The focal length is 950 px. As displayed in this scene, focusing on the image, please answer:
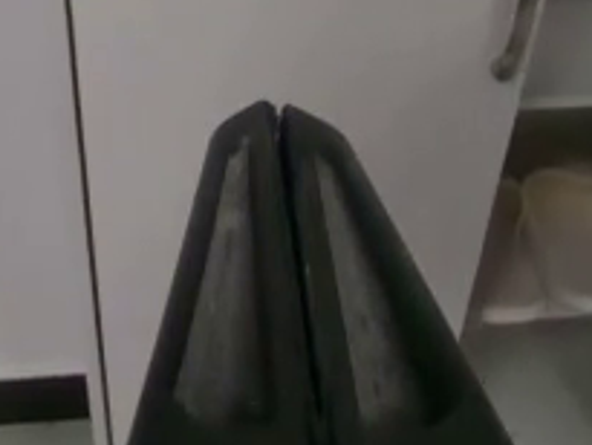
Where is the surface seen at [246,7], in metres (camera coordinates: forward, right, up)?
(0.483, -0.026, 0.111)

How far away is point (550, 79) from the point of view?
61.7cm

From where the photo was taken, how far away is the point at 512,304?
731mm

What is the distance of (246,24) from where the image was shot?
0.491m

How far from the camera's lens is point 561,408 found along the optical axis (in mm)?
943

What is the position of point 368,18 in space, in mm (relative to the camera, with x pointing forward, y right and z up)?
(498, 37, 108)

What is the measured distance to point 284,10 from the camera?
488mm

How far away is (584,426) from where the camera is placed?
93.0cm

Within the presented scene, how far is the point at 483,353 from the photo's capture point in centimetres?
96.7

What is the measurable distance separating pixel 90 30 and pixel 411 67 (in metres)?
0.177

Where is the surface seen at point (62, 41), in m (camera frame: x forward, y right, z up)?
(0.471, -0.120, 0.093)

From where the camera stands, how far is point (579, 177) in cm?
80.7

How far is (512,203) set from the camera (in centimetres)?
80.4
